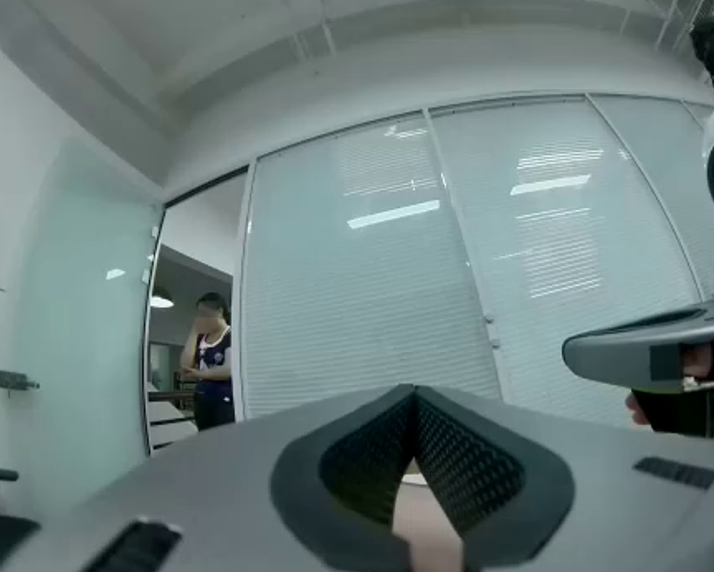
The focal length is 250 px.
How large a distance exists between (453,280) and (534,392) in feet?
1.75

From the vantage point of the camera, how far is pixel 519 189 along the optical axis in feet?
3.08

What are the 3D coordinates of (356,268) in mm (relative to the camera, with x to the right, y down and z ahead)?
(-5, -75, 1091)

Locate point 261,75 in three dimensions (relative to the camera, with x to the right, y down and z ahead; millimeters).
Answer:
(-987, -1921, 1895)

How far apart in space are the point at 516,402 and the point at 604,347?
876 millimetres

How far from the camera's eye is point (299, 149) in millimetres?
1426

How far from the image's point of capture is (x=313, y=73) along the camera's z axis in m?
1.69

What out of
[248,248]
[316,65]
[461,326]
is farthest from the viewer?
[316,65]

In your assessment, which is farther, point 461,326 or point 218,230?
point 218,230

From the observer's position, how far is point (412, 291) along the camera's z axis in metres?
0.98

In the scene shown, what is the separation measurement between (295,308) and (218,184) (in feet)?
3.93

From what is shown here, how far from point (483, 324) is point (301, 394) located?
79.1 centimetres

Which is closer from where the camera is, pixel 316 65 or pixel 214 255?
pixel 316 65

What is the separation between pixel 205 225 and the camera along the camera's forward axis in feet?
7.81

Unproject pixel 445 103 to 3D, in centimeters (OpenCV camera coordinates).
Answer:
(47.5, -107.9, 118.4)

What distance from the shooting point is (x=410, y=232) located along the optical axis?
3.453 ft

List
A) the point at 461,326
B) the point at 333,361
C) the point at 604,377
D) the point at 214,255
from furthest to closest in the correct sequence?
1. the point at 214,255
2. the point at 333,361
3. the point at 461,326
4. the point at 604,377

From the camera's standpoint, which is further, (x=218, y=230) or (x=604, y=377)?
(x=218, y=230)

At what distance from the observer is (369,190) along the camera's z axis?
1.18m

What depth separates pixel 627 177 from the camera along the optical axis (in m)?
0.75

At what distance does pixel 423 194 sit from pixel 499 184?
368 mm

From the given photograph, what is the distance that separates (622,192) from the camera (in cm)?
74.8

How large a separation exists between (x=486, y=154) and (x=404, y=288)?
0.81m
